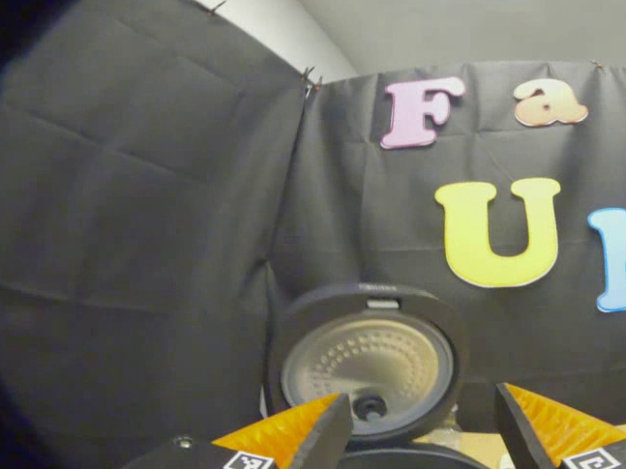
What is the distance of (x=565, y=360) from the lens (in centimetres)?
50.9

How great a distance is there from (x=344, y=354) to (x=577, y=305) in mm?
632

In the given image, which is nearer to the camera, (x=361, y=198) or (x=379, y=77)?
(x=361, y=198)

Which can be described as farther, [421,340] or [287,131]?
[287,131]

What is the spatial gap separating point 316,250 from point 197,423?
2.262 feet

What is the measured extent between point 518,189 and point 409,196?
32.5 centimetres

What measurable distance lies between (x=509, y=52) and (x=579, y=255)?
2347 mm

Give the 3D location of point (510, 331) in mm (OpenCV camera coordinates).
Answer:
(470, 280, 614)

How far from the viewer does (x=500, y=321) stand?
0.634 metres

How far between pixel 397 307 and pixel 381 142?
0.854m

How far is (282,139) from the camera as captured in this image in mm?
1193

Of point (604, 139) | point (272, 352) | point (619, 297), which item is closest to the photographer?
point (272, 352)

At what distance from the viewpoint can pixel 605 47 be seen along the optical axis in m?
1.123

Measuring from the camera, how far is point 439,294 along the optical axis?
74.4cm

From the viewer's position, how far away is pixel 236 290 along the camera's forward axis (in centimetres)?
90.0

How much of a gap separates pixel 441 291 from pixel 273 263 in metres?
0.549

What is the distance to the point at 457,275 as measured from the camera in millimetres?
731

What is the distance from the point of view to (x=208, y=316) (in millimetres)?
810

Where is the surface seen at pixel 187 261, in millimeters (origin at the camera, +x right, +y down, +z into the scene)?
(-361, 78, 820)

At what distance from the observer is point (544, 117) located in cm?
70.8

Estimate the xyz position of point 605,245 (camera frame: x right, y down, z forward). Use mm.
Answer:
(717, 25, 517)

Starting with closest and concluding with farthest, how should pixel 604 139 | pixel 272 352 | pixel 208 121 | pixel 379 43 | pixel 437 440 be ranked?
pixel 272 352
pixel 437 440
pixel 604 139
pixel 208 121
pixel 379 43

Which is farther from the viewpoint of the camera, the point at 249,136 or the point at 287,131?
the point at 287,131
